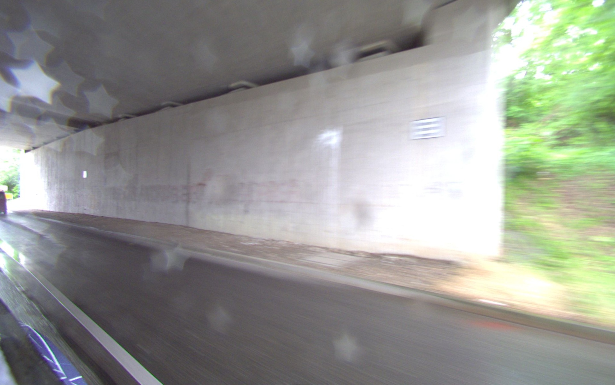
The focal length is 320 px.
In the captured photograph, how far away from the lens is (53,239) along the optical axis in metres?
11.3

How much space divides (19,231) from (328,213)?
570 inches

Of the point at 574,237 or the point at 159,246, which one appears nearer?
the point at 574,237

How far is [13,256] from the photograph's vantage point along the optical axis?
8061mm

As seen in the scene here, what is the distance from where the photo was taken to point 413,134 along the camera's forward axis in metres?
7.03

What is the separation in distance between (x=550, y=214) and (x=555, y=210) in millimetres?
167

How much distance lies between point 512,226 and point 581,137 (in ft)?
25.3

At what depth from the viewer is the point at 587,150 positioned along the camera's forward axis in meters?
9.74

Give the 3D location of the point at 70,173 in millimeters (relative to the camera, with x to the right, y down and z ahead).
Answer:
(-18600, -1431, 25573)

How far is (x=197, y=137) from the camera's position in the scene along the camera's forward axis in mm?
13123

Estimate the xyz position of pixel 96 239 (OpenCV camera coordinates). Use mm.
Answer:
(-7396, 1666, 11451)

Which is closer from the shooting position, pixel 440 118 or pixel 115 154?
pixel 440 118

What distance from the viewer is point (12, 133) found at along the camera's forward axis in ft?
87.3

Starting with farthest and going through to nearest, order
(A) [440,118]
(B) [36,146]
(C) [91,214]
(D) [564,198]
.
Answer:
(B) [36,146] → (C) [91,214] → (D) [564,198] → (A) [440,118]

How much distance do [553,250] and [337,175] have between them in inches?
187

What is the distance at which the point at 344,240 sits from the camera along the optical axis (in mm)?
8254

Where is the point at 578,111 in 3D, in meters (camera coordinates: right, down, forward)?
(10.35, -2.91, 11.97)

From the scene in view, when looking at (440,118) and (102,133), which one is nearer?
(440,118)

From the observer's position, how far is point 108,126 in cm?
2401

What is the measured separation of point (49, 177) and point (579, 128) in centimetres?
3870

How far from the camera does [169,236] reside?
36.9 feet

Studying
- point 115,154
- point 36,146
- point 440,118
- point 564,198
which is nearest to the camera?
point 440,118

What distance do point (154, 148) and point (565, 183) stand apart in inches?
629
